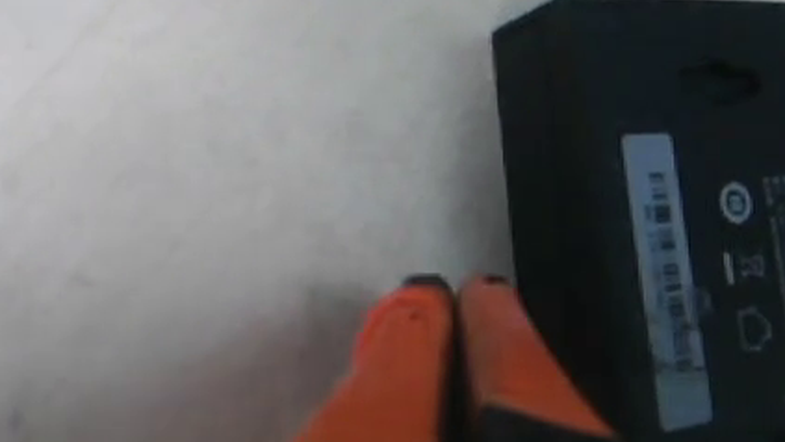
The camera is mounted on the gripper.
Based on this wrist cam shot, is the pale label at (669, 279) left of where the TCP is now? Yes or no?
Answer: no
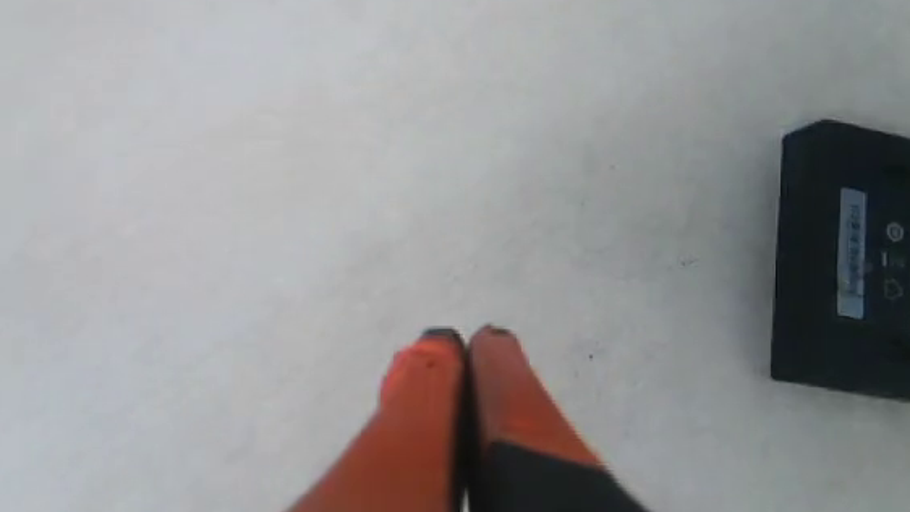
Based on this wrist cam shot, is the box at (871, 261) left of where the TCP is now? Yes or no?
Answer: no
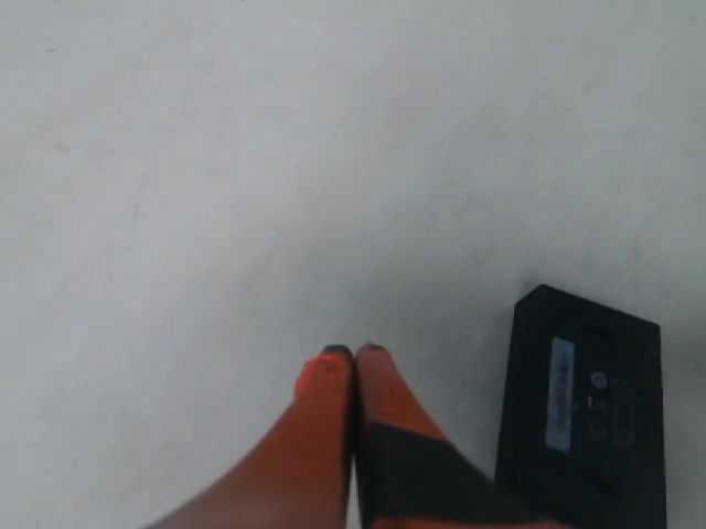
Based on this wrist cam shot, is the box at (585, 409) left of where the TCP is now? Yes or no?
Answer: no
